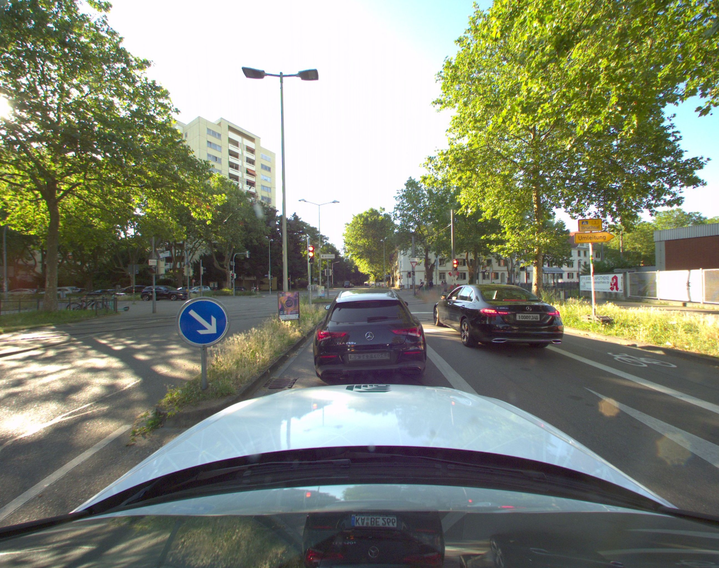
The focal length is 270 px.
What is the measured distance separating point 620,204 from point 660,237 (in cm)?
1108

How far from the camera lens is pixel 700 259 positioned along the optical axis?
18713 millimetres

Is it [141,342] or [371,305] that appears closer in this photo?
[371,305]

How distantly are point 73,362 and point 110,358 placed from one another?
627 mm

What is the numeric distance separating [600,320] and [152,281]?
87373mm

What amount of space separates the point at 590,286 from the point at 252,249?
5204 centimetres

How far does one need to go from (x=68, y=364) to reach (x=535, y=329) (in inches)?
379

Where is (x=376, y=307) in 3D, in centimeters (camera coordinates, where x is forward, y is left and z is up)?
(406, -19, -37)

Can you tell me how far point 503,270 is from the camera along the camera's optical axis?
61.1 meters

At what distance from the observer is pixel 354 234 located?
64.6m

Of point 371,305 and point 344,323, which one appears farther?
point 371,305

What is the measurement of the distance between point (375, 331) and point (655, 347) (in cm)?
674

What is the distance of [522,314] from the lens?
5.36 meters

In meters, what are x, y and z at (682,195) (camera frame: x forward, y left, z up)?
(12.04, -14.23, 3.85)

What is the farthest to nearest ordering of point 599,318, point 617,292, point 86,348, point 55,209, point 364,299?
point 617,292
point 55,209
point 599,318
point 86,348
point 364,299

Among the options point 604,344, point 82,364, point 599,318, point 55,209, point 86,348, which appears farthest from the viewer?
point 55,209

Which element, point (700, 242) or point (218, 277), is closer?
point (700, 242)

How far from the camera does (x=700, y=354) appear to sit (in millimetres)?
5214

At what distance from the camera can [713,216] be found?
237 ft

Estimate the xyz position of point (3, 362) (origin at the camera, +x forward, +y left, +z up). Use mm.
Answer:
(6086, 8168, -1777)

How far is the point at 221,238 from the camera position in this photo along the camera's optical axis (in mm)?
43333

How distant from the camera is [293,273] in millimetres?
59333

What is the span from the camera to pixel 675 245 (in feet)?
64.7
